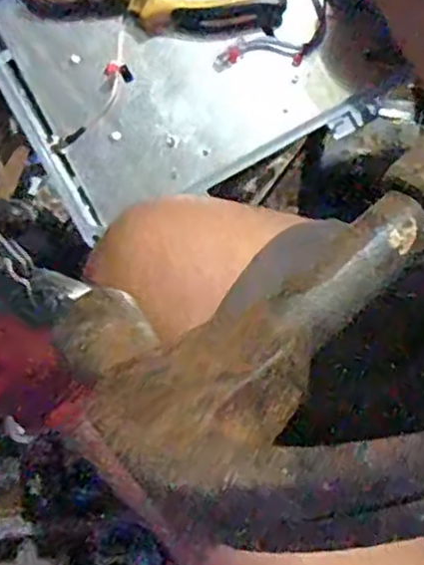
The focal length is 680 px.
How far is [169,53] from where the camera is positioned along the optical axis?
500mm

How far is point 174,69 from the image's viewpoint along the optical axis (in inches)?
19.71

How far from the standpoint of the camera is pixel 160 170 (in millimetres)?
499

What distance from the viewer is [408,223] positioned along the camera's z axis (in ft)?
0.63

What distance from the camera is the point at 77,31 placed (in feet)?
1.64

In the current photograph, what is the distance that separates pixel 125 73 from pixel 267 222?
173 millimetres

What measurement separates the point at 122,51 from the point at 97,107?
0.04 metres

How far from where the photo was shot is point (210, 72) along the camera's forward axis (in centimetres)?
50.0

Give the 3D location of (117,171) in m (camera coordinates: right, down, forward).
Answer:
(-0.066, -0.081, 0.498)

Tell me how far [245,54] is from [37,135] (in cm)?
16.1

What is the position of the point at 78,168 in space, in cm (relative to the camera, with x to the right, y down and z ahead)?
(-9.3, -8.3, 49.7)

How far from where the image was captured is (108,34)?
499 millimetres

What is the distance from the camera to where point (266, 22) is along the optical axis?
489 mm

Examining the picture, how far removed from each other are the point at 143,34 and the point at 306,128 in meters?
0.14

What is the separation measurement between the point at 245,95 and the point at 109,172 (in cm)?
11.5

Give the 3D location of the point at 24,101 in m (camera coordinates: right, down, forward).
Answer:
(-0.132, -0.131, 0.497)

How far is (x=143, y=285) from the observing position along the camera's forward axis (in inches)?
14.79
